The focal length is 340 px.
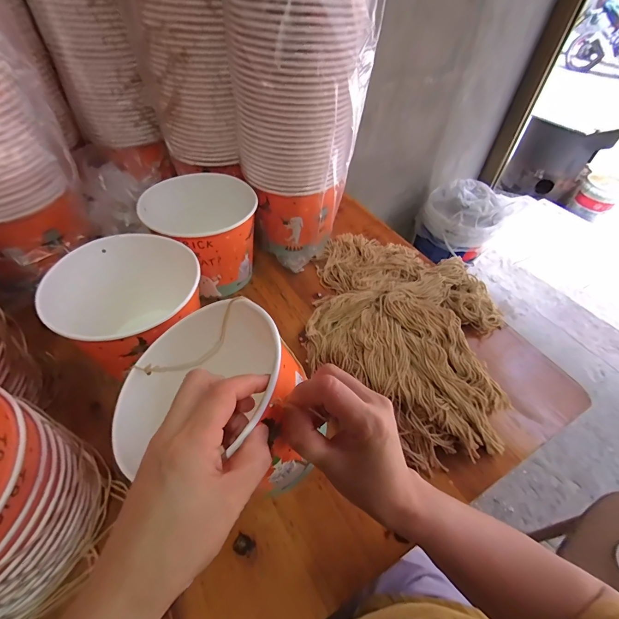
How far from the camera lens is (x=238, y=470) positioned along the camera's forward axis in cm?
20.3

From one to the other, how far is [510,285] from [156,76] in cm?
164.6

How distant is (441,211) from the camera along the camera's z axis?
130.4 cm

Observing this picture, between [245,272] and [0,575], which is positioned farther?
[245,272]

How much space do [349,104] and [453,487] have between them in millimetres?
484

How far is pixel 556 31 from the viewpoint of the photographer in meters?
1.172

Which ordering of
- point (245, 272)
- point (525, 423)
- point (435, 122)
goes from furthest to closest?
point (435, 122)
point (245, 272)
point (525, 423)

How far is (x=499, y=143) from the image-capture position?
1.562m

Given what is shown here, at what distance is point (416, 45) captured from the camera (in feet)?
3.106

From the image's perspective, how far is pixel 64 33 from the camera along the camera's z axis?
484 mm

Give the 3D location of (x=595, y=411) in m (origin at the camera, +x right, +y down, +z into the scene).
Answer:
(0.986, 0.351, 1.167)

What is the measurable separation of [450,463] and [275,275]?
14.96 inches

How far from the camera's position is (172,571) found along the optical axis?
0.170 m

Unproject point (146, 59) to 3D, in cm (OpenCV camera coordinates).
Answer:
(-22.9, -35.2, 47.5)

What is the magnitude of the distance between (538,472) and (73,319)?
4.175 feet

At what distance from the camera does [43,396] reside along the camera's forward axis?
42.4 cm

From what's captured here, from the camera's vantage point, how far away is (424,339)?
0.429 metres

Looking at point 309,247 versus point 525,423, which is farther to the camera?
point 309,247

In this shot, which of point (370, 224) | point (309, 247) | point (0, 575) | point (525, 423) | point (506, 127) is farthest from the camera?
point (506, 127)

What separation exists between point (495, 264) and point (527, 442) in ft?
4.790

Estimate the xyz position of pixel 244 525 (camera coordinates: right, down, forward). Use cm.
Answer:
(-6.6, 21.9, 34.3)

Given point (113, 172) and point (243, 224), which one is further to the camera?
point (113, 172)

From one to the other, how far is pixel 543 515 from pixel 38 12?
1.558m
